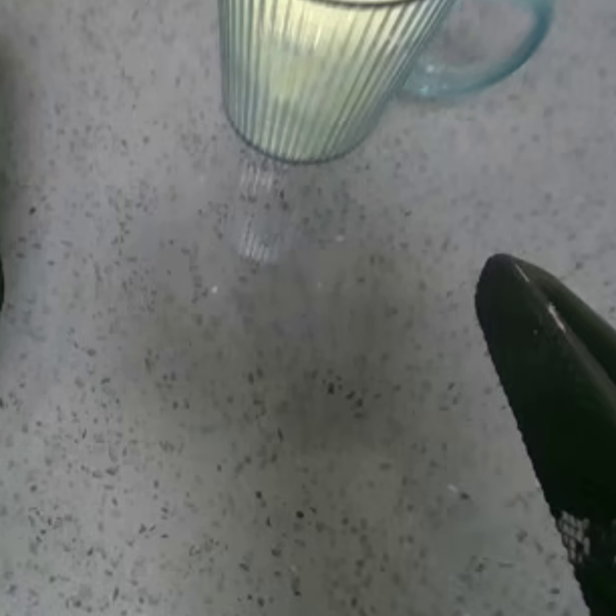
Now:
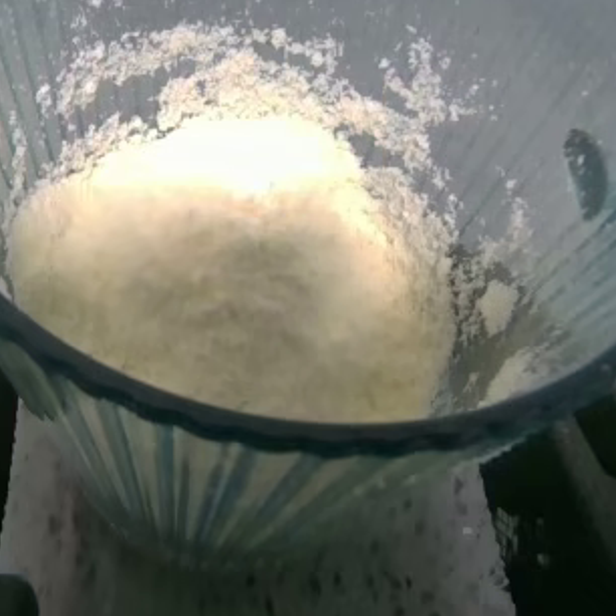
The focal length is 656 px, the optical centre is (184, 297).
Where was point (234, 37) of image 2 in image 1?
out of view
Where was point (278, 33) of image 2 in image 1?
out of view
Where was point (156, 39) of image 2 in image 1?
out of view
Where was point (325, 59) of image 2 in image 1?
out of view
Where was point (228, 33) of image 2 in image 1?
out of view
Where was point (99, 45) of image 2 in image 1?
out of view
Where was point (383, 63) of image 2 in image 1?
out of view
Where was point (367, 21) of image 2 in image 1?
out of view
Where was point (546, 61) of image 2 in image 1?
out of view
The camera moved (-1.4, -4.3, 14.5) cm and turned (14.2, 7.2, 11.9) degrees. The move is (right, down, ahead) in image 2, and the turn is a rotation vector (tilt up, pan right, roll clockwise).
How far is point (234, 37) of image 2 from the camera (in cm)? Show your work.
Match in image 1: out of view, so can't triangulate
Depth by eye: about 12.5 cm
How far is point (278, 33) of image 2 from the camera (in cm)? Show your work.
Match in image 1: out of view, so can't triangulate
Depth by eye: about 12.4 cm
